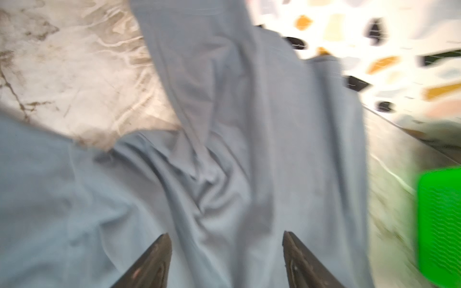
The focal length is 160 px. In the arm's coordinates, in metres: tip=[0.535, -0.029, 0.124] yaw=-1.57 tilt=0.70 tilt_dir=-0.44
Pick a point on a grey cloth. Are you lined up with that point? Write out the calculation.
Grey cloth: at (260, 170)
Spot straight below the gripper: (196, 211)
Error right in the picture ≈ 0.083 m
Error up in the picture ≈ 0.044 m
Picture right, in the arm's axes = (cos(yaw), sin(yaw)) = (cos(-1.57), sin(-1.57)) = (0.001, -1.000)
Picture up, in the arm's axes = (-sin(yaw), cos(yaw)) = (1.000, 0.001)
Move = error right × picture right + error up × picture up = 0.083 × (0.001, -1.000) + 0.044 × (1.000, 0.001) = (0.044, -0.083) m
Target = tip + move = (0.535, -0.029) + (0.044, -0.083) = (0.579, -0.112) m
Distance to move = √(0.044² + (-0.083)²) = 0.094 m
Lined up (within 0.02 m)? 0.094 ≥ 0.02, so no
